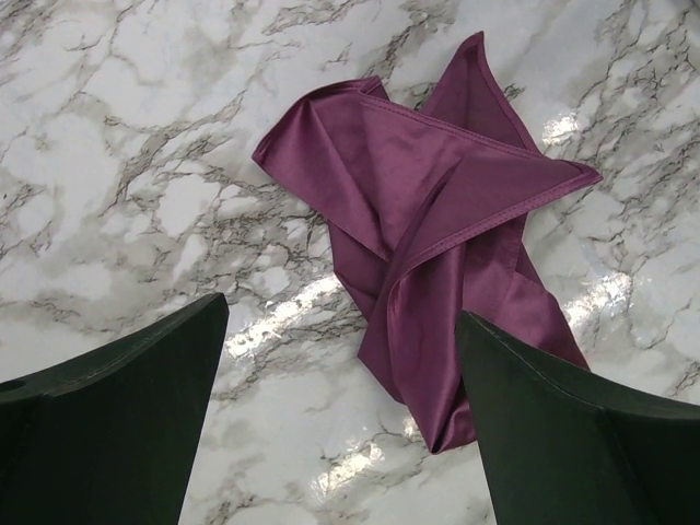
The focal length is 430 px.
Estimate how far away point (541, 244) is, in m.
0.34
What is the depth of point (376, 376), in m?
0.32
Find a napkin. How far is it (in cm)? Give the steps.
Location: (438, 240)
Edge pixels: (346, 290), (584, 164)
Span in the image = √((584 − 346)² + (290 − 164)²) = 269 px
Physical span ≈ 18.6 cm
Distance = focal length × physical span ÷ span in the image = 430 × 18.6 ÷ 269 = 29.7 cm
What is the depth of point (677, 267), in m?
0.34
